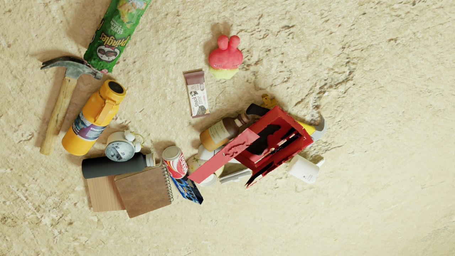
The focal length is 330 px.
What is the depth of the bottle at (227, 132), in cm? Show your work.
Opposite edges: (202, 145), (247, 115)
True size across the line of sight ≈ 16.5 cm
Apparent size = √((247 - 202)² + (145 - 115)²) = 54 px
Distance from the camera = focal length × true size / apparent size = 330 × 16.5 / 54 = 100.8 cm
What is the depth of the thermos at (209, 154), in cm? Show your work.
Opposite edges: (198, 158), (240, 163)
True size across the line of sight ≈ 14.0 cm
Apparent size = √((240 - 198)² + (163 - 158)²) = 42 px
Distance from the camera = focal length × true size / apparent size = 330 × 14.0 / 42 = 110.0 cm
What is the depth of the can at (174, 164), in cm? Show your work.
Opposite edges: (168, 146), (182, 178)
True size across the line of sight ≈ 11.0 cm
Apparent size = √((182 - 168)² + (178 - 146)²) = 35 px
Distance from the camera = focal length × true size / apparent size = 330 × 11.0 / 35 = 103.7 cm
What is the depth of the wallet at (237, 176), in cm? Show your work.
Opposite edges: (219, 181), (251, 171)
True size across the line of sight ≈ 12.0 cm
Apparent size = √((251 - 219)² + (181 - 171)²) = 34 px
Distance from the camera = focal length × true size / apparent size = 330 × 12.0 / 34 = 116.5 cm
